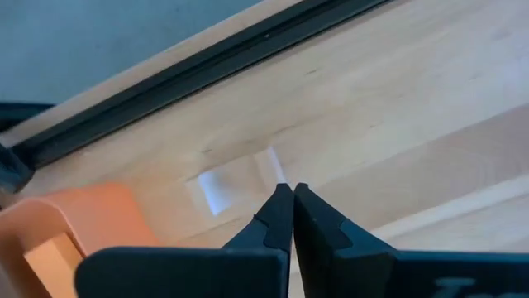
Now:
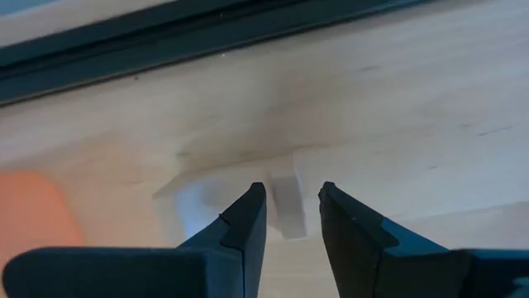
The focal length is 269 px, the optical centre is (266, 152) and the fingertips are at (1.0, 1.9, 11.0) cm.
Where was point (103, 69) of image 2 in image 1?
[151, 105]
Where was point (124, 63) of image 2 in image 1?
[162, 99]
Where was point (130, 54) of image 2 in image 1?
[166, 93]
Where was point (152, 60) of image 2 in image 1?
[180, 93]
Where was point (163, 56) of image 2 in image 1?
[186, 90]
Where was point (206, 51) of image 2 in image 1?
[213, 80]
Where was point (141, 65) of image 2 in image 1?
[172, 98]
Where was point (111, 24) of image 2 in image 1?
[153, 79]
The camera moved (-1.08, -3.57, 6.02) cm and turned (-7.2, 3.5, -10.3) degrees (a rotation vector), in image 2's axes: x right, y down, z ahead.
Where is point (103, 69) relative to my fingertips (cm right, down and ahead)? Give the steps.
In image 1: (151, 105)
Lens distortion: small
With the camera's turn undone = (151, 105) rotated by (7.2, -3.5, 10.3) degrees = (141, 45)
Parallax in x = 141 − 103 = 38 px
Pixels from centre = 141 − 266 = -125 px
Depth = (focal length × move right − pixels from centre × move ahead) / parallax = (269 × (-1.08) − (-125) × 6.02) / 38 = (-290.52 − (-752.5)) / 38 = 461.98 / 38 = 12.2 cm
Right of the camera = (x − centre x) × depth / focal length = (103 − 266) × 12.2 / 269 = -7.4 cm
Down from the camera = (y − centre y) × depth / focal length = (69 − 152) × 12.2 / 269 = -3.8 cm
From the fingertips = (right, down, depth) − fingertips = (-7.4, -3.8, 12.2) − (1.0, 1.9, 11.0) = (-8.4, -5.7, 1.2) cm
If I closed now, would that point be between the fingertips? no
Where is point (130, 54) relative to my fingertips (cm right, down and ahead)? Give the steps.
In image 1: (166, 93)
Lens distortion: small
With the camera's turn undone = (166, 93) rotated by (7.2, -3.5, 10.3) degrees = (159, 35)
Parallax in x = 159 − 130 = 29 px
Pixels from centre = 159 − 266 = -107 px
Depth = (focal length × move right − pixels from centre × move ahead) / parallax = (269 × (-1.08) − (-107) × 6.02) / 29 = (-290.52 − (-644.14)) / 29 = 353.62 / 29 = 12.2 cm
Right of the camera = (x − centre x) × depth / focal length = (130 − 266) × 12.2 / 269 = -6.2 cm
Down from the camera = (y − centre y) × depth / focal length = (54 − 152) × 12.2 / 269 = -4.4 cm
From the fingertips = (right, down, depth) − fingertips = (-6.2, -4.4, 12.2) − (1.0, 1.9, 11.0) = (-7.2, -6.3, 1.2) cm
If I closed now, would that point be between the fingertips? no
